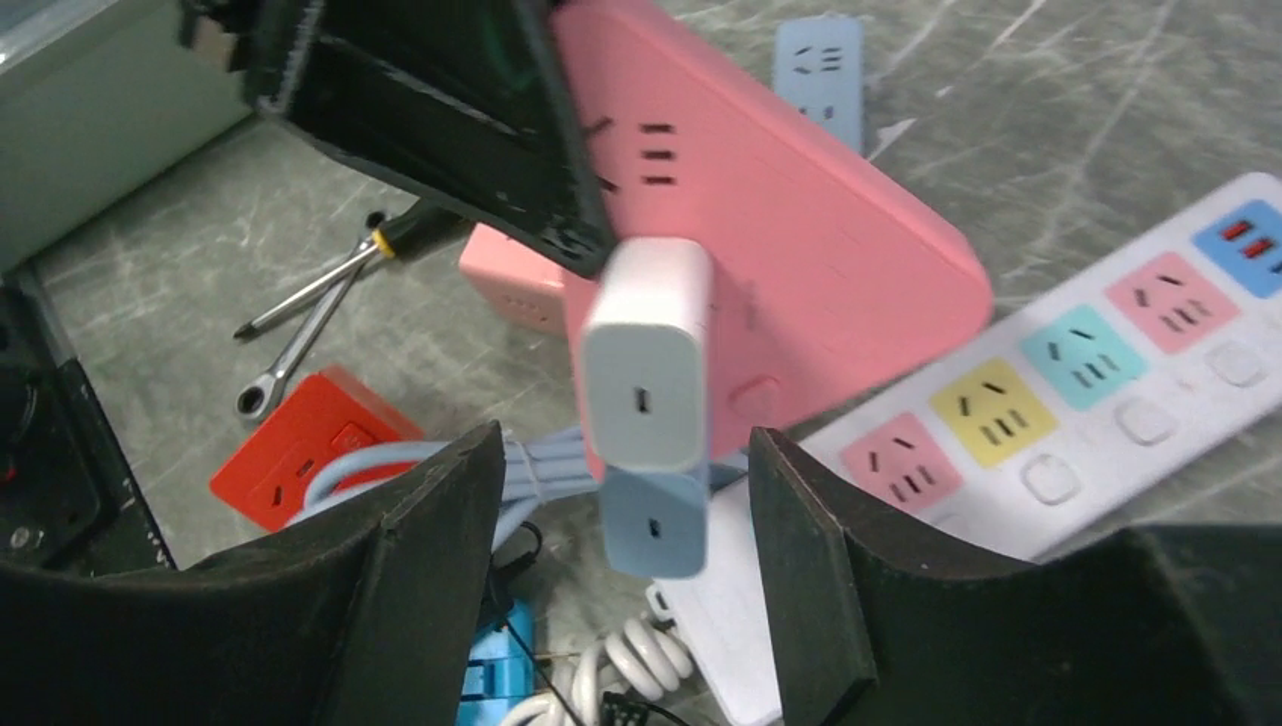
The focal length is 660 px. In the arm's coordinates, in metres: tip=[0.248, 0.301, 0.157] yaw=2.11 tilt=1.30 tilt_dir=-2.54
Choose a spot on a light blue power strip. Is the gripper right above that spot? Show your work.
Light blue power strip: pixel (817, 41)
Where the gripper would land: (629, 444)
Offset right in the image ≈ 0.068 m
Offset up in the image ≈ 0.247 m
Image right, in the arm's axes = (cos(yaw), sin(yaw)) = (cos(2.11), sin(2.11)) = (-0.513, 0.858)
Image up, in the arm's axes = (-sin(yaw), cos(yaw)) = (-0.858, -0.513)
Move = offset right * image right + offset up * image up = 0.068 * (-0.513, 0.858) + 0.247 * (-0.858, -0.513) = (-0.247, -0.068) m
Target = tip + move = (0.248, 0.301) + (-0.247, -0.068) = (0.001, 0.233) m
Length of the move = sqrt((-0.247)^2 + (-0.068)^2) = 0.256 m
Lined up (within 0.02 m)? 0.256 >= 0.02, so no
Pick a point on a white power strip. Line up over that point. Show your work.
White power strip: pixel (1016, 439)
Where the gripper would land: (629, 444)
Offset right in the image ≈ 0.121 m
Offset up in the image ≈ 0.030 m
Image right, in the arm's axes = (cos(yaw), sin(yaw)) = (cos(2.11), sin(2.11)) = (-0.513, 0.858)
Image up, in the arm's axes = (-sin(yaw), cos(yaw)) = (-0.858, -0.513)
Move = offset right * image right + offset up * image up = 0.121 * (-0.513, 0.858) + 0.030 * (-0.858, -0.513) = (-0.088, 0.088) m
Target = tip + move = (0.248, 0.301) + (-0.088, 0.088) = (0.160, 0.389) m
Length of the move = sqrt((-0.088)^2 + 0.088^2) = 0.124 m
Lined up before the move (within 0.02 m)? 0.124 >= 0.02, so no
